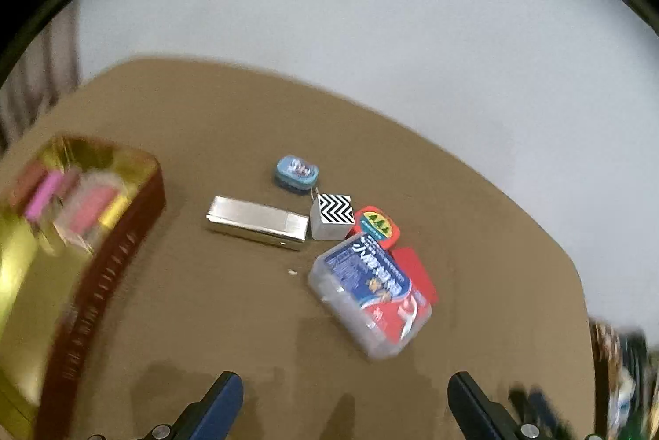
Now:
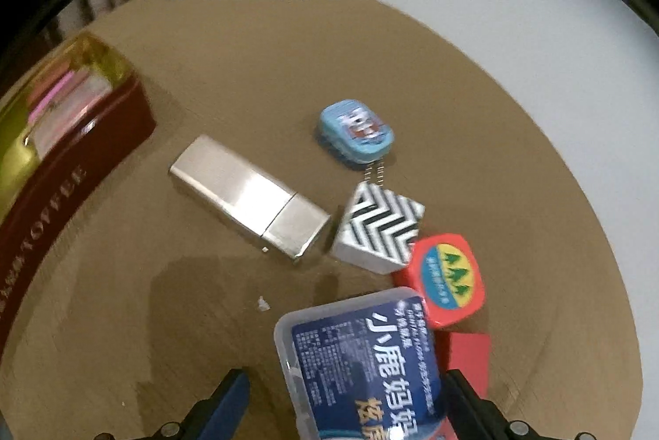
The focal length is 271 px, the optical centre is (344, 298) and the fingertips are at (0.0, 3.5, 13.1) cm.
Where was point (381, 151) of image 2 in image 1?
[315, 179]
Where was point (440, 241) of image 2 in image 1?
[364, 211]
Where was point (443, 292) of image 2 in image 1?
[377, 233]
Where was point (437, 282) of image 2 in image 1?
[371, 230]
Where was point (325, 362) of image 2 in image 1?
[345, 269]
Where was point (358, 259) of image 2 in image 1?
[329, 232]
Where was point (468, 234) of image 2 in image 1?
[375, 203]
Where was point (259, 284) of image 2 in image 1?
[286, 264]
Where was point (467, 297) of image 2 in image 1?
[390, 232]
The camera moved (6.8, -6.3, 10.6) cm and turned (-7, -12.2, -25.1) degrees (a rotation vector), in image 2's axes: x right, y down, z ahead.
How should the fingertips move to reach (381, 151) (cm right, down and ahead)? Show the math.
Same point in image 1: (315, 179)
Lens distortion: noticeable, but triangulation still works here
Without the rotation = (315, 179) rotated by (7, 12.2, 25.1) degrees = (437, 147)
Disparity in x = 437 − 381 = 56 px
Pixels from centre = 437 − 344 = 93 px
Depth = (focal length × move right − pixels from centre × move ahead) / disparity = (271 × 6.8 − 93 × 10.6) / 56 = (1842.8 − 985.8) / 56 = 857 / 56 = 15.3 cm
Right of the camera ≈ 2.3 cm
Down from the camera ≈ -9.4 cm
Offset = (right, down, depth) − fingertips = (2.3, -9.4, 15.3) − (0.0, 3.5, 13.1) = (2.3, -12.9, 2.2) cm
Would closing now pinch that exact spot? no
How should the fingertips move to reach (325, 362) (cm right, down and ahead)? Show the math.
Same point in image 1: (345, 269)
Lens distortion: small
Without the rotation = (345, 269) rotated by (7, 12.2, 25.1) degrees = (423, 251)
Disparity in y = 251 − 362 = -111 px
Pixels from centre = 251 − 298 = -47 px
Depth = (focal length × move down − pixels from centre × move ahead) / disparity = (271 × (-6.3) − (-47) × 10.6) / (-111) = (-1707.3 − (-498.2)) / (-111) = -1209.1 / (-111) = 10.9 cm
Right of the camera = (x − centre x) × depth / focal length = (325 − 344) × 10.9 / 271 = -0.8 cm
Down from the camera = (y − centre y) × depth / focal length = (362 − 298) × 10.9 / 271 = 2.6 cm
Offset = (right, down, depth) − fingertips = (-0.8, 2.6, 10.9) − (0.0, 3.5, 13.1) = (-0.8, -0.9, -2.2) cm
Would closing now pinch that exact spot? maybe
